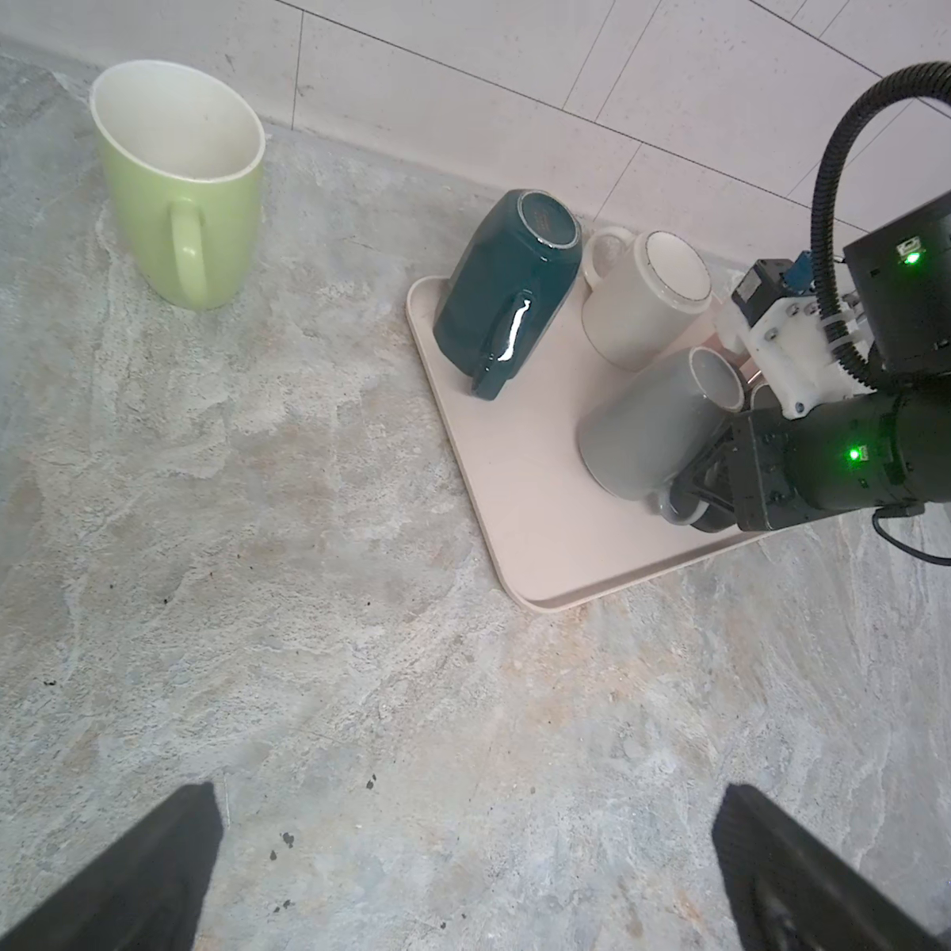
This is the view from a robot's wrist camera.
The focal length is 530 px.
Looking at this image, would you say the grey mug sits more than 200mm from the gripper's fingertips in a direct line? Answer in JSON.
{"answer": true}
In the camera image, which side of the beige tray seen at (555,536) is the hand on: right or left? Answer in JSON.
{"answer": "left"}
